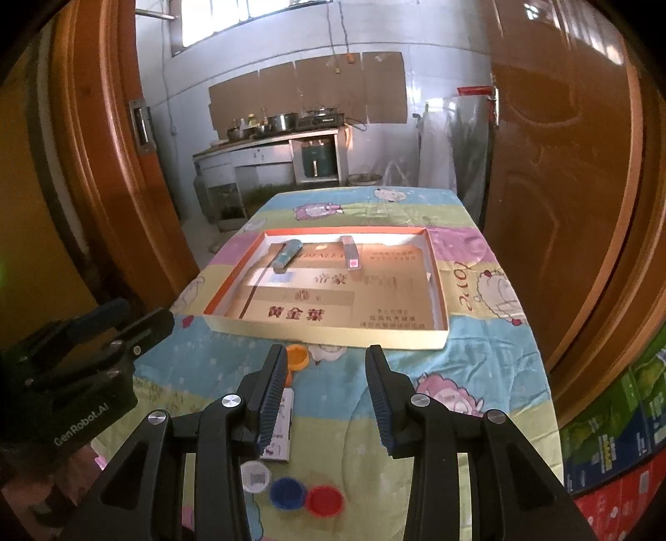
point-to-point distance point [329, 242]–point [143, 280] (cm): 32.8
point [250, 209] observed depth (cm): 204.0
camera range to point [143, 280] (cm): 33.0
